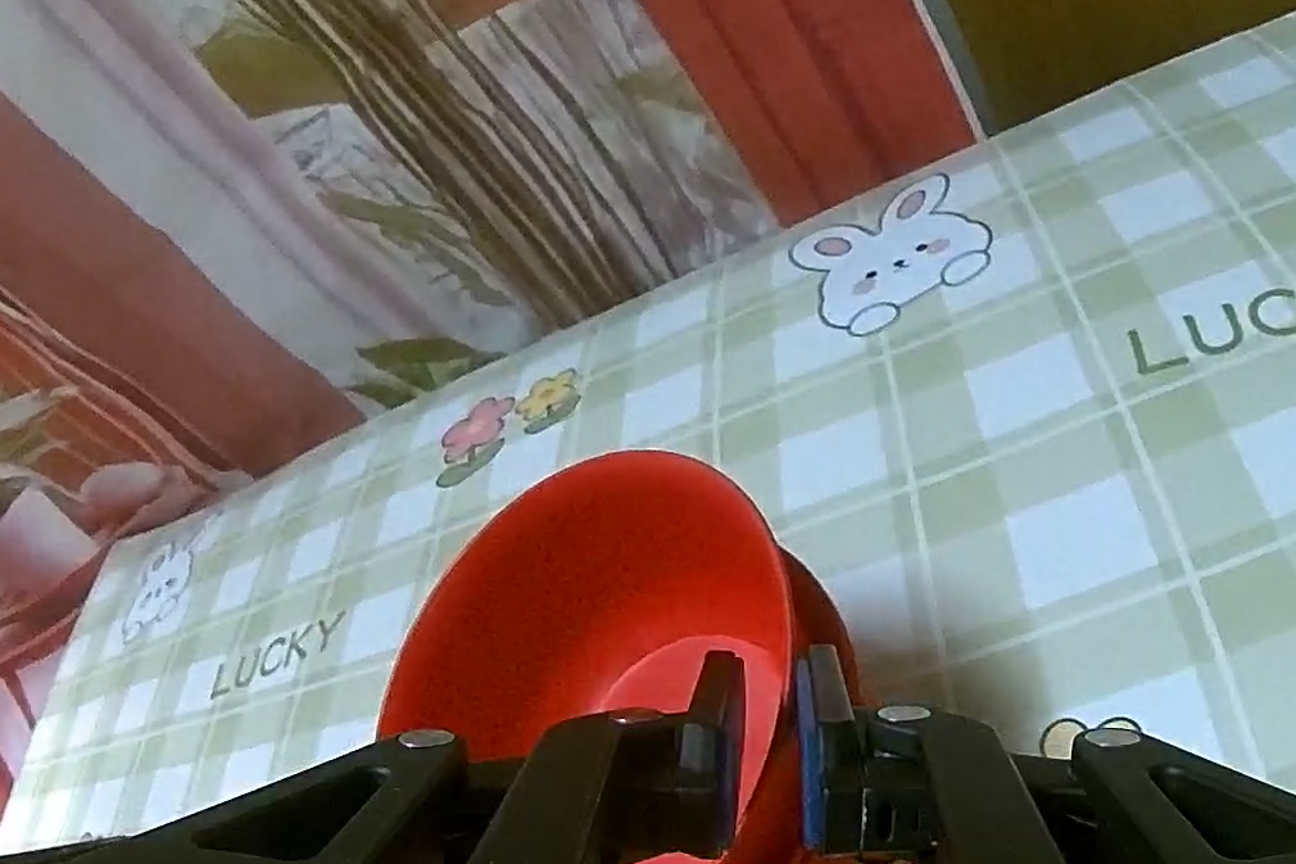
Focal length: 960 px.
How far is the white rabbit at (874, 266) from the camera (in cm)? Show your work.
Actual span ~ 6.4 cm
Opposite edges: (821, 295), (967, 218)
Span in the image = sqrt((967 - 821)**2 + (295 - 218)**2) = 165 px
Distance from the camera = focal length * actual span / span in the image = 960 * 6.4 / 165 = 37.2 cm
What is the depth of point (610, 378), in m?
0.40
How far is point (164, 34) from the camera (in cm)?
34.9
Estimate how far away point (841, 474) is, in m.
0.29
